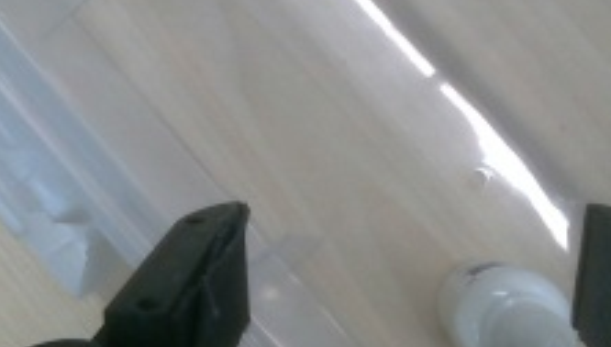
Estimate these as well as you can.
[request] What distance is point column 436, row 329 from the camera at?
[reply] 202 millimeters
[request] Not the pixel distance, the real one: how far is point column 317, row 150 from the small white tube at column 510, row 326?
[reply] 96 millimeters
